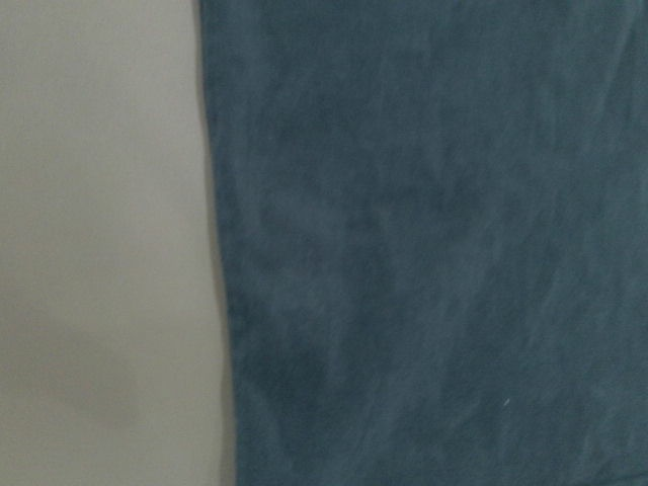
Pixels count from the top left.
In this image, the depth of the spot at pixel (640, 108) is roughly 0.223 m.
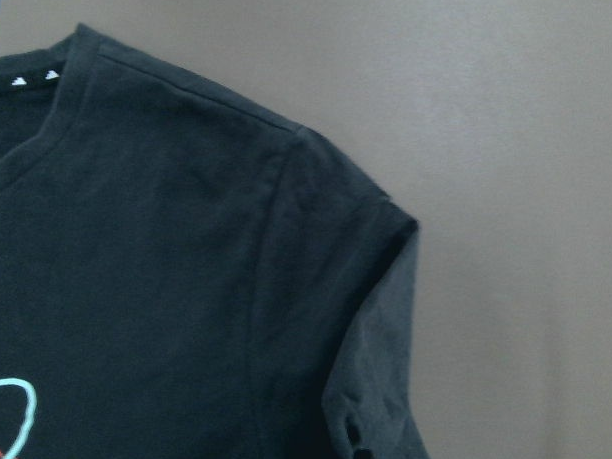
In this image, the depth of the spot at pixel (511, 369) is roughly 0.227 m.
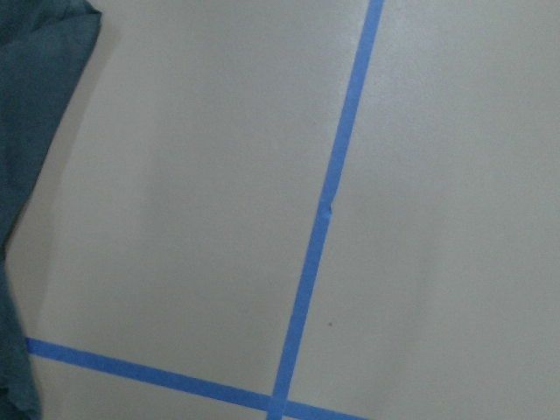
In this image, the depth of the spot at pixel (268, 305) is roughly 0.261 m.
